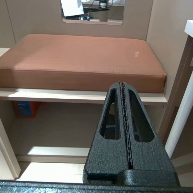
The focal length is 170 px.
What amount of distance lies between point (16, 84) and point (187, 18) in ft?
2.153

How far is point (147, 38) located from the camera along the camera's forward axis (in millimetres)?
993

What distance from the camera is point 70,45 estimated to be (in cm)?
86.3

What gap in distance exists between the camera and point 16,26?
1006mm

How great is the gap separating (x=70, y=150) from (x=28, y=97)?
1.232 ft

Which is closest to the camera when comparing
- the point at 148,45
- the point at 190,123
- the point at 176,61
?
the point at 176,61

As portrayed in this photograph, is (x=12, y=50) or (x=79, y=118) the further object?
(x=79, y=118)

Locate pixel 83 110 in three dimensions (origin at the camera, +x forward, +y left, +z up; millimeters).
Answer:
(1144, 85, -95)

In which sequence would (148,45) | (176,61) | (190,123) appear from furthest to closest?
1. (190,123)
2. (148,45)
3. (176,61)

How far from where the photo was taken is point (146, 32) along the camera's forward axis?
998 millimetres

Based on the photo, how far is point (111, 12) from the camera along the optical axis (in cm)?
95.8

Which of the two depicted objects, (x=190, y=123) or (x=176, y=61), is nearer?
(x=176, y=61)

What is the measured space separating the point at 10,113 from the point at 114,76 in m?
0.683

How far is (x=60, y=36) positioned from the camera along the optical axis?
3.212 feet

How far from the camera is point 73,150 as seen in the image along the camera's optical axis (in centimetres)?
89.7

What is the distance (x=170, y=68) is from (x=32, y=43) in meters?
0.664

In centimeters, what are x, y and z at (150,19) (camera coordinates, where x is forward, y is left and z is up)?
(94.5, -29.7, 43.1)

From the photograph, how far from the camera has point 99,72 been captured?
26.04 inches

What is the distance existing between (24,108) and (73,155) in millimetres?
415

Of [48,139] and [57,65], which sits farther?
[48,139]

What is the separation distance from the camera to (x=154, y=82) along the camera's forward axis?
26.48 inches

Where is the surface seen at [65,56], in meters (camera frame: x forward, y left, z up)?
(0.751, 0.134, 0.171)

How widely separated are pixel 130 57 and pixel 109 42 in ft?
0.669
